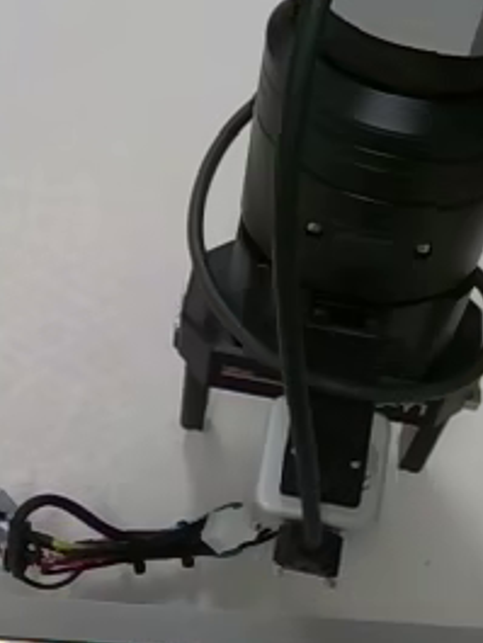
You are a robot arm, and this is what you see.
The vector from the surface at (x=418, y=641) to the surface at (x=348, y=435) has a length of 10.4 centimetres.
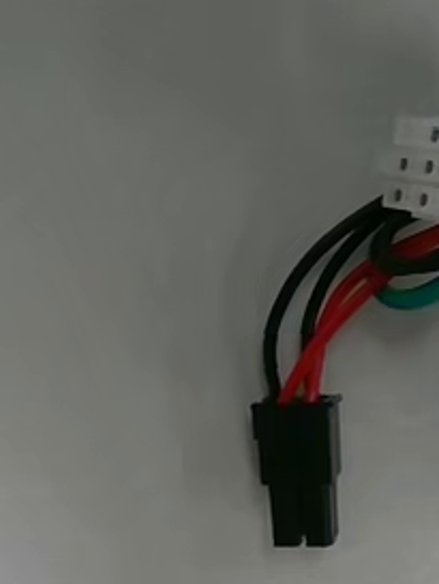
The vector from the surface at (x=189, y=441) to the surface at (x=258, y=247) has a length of 3.8 centimetres.
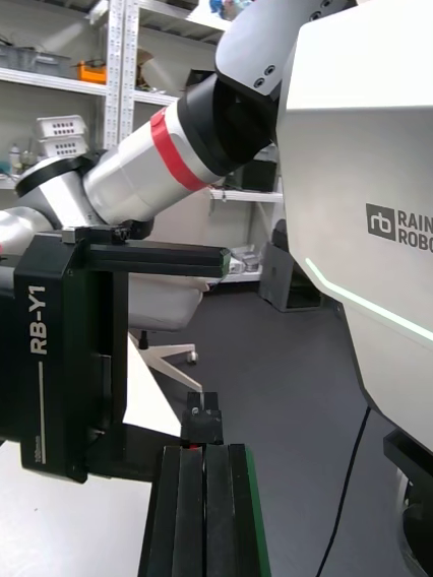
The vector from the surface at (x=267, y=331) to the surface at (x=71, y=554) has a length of 272.9 centimetres.
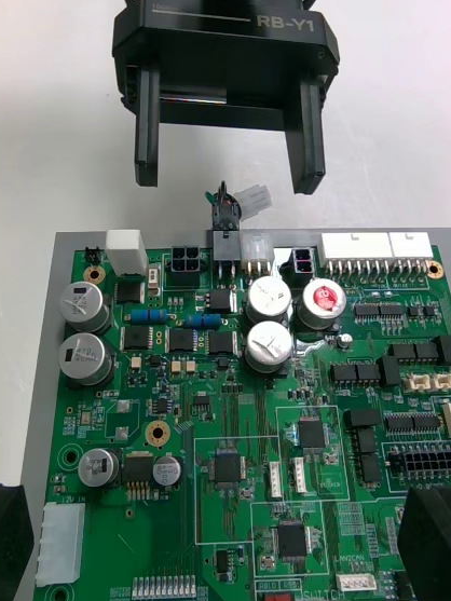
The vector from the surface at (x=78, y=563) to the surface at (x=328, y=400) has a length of 10.8 centimetres.
